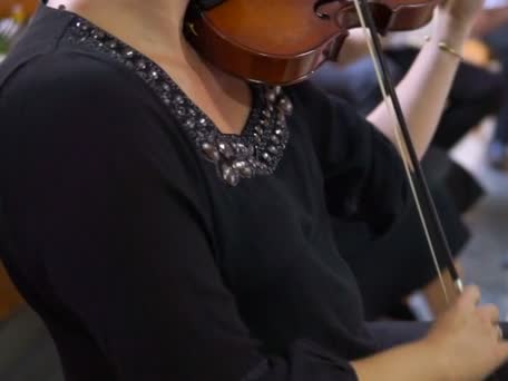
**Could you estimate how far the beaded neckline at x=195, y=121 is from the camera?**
~135.3 cm

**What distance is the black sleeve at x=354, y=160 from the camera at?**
~156.5 cm

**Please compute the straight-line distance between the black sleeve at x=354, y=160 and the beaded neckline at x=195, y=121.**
~29.1 cm

